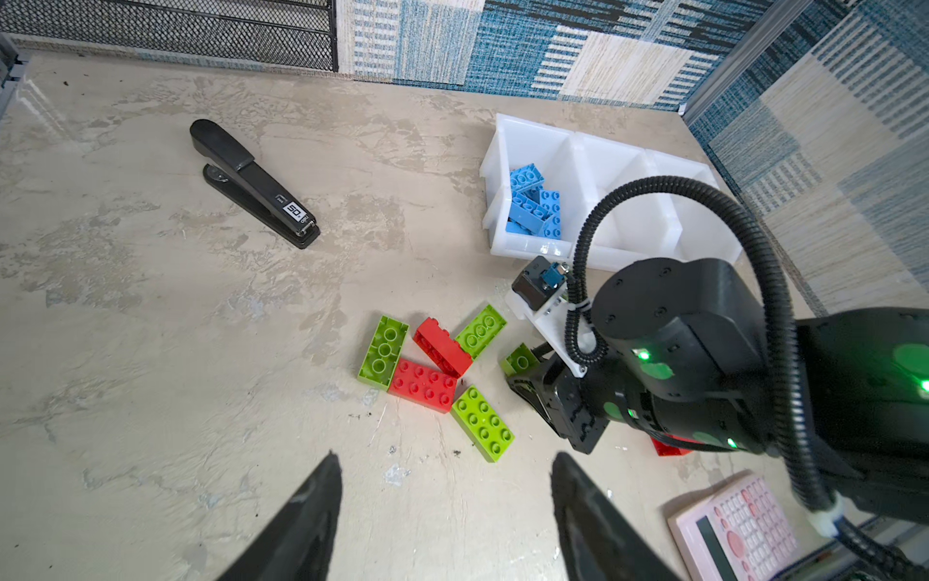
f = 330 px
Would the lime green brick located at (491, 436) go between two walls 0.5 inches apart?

nope

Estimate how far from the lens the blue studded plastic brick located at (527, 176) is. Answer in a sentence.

In this image, the depth of the blue studded plastic brick located at (527, 176) is roughly 18.3 inches.

